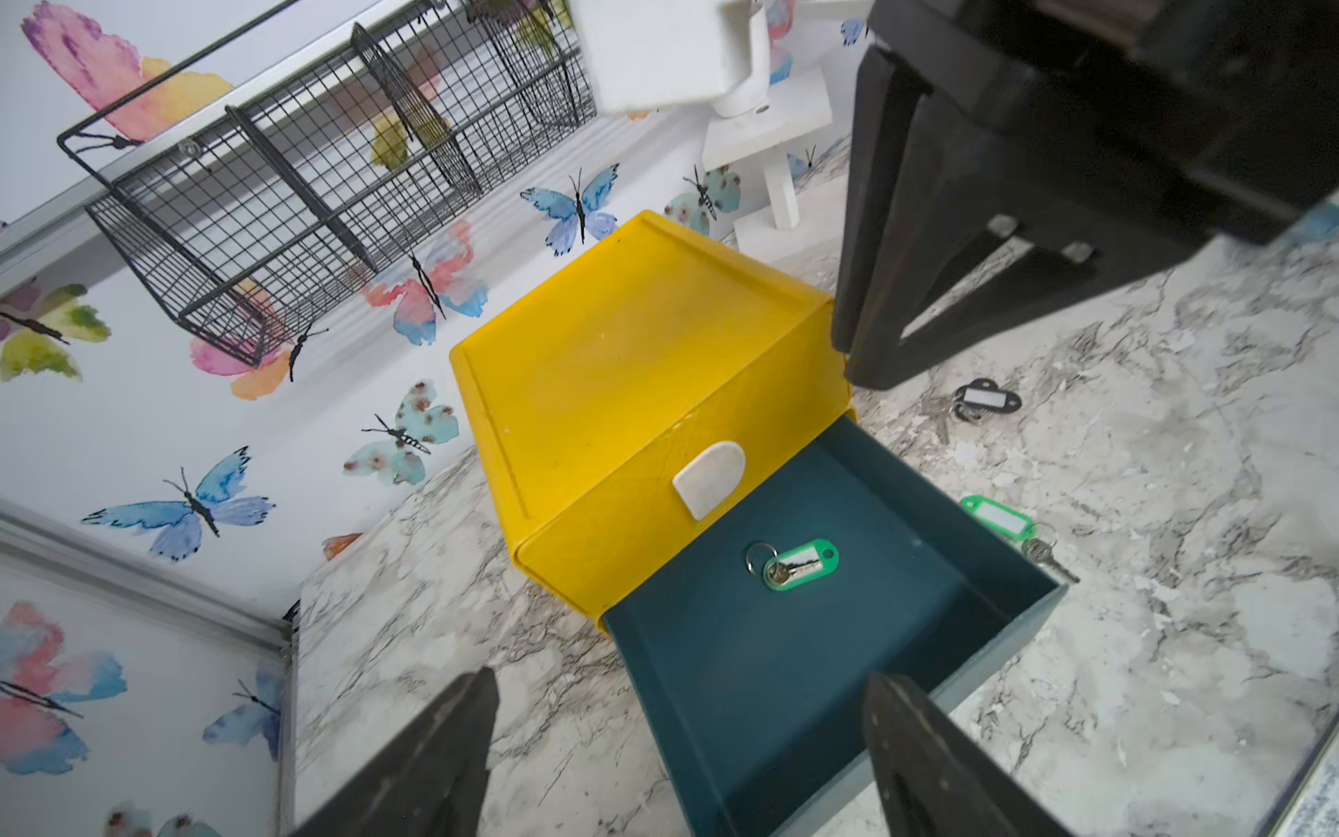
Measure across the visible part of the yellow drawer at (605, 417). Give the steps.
Real size ≈ 17.7 cm
Edges: (497, 507), (780, 273)
Size in pixels = sqrt((780 - 497)^2 + (507 - 273)^2) = 367 px
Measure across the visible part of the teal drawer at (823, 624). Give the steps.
Real size ≈ 19.6 cm
Edges: (664, 760), (960, 509)
Size in pixels = sqrt((960 - 664)^2 + (760 - 509)^2) = 388 px
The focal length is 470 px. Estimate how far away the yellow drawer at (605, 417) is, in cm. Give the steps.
Depth = focal length * real size / size in pixels = 470 * 17.7 / 367 = 22.7 cm
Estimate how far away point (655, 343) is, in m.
0.250
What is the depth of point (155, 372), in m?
0.457
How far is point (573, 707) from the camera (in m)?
0.378
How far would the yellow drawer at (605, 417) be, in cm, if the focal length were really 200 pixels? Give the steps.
Depth = focal length * real size / size in pixels = 200 * 17.7 / 367 = 9.6 cm
